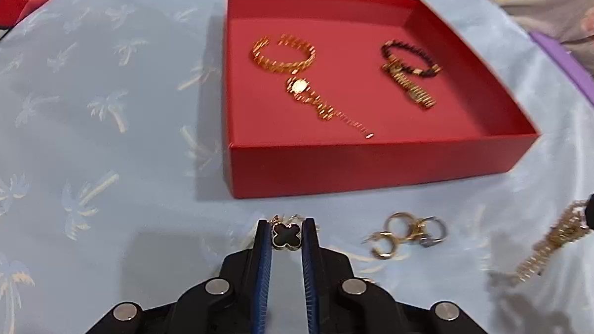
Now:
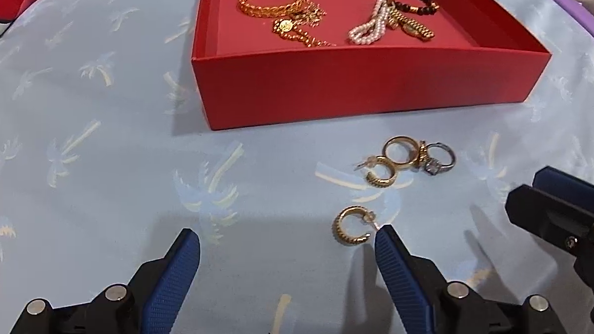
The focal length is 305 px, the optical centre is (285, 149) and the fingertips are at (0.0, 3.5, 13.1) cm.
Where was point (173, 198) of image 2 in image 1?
[201, 265]
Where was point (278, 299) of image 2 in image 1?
out of view
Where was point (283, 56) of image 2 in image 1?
[311, 149]
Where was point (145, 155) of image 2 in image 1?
[170, 217]
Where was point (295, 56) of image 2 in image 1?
[321, 149]
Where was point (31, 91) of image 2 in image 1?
[36, 121]
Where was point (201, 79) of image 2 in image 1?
[235, 161]
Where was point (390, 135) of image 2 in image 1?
[393, 211]
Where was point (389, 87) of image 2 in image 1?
[396, 170]
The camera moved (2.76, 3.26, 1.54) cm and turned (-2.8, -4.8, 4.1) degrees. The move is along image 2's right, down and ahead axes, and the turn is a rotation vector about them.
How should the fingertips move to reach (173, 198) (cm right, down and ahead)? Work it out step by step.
In image 1: (201, 265)
Lens distortion: small
Without the rotation = (201, 265) rotated by (2.8, 4.8, -4.1) degrees = (237, 251)
Parallax in x = 237 - 173 = 64 px
Pixels from centre = 237 - 285 = -48 px
Depth = (focal length * move right - pixels from centre * move ahead) / parallax = (305 * 2.76 - (-48) * 1.54) / 64 = (841.8 - (-73.92)) / 64 = 915.72 / 64 = 14.3 cm
Right of the camera: about -5.6 cm
Down from the camera: about 2.4 cm
From the fingertips = (right, down, depth) - fingertips = (-5.6, 2.4, 14.3) - (0.0, 3.5, 13.1) = (-5.6, -1.1, 1.2) cm
Would closing now pinch that exact spot? no
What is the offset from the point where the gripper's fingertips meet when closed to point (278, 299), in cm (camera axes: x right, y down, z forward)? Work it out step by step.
In image 1: out of view, so can't triangulate
Depth: about 11.4 cm
Right of the camera: about -0.3 cm
Down from the camera: about 6.1 cm
From the fingertips = (right, down, depth) - fingertips = (-0.3, 6.1, 11.4) - (0.0, 3.5, 13.1) = (-0.3, 2.6, -1.7) cm
Would closing now pinch that exact spot? no
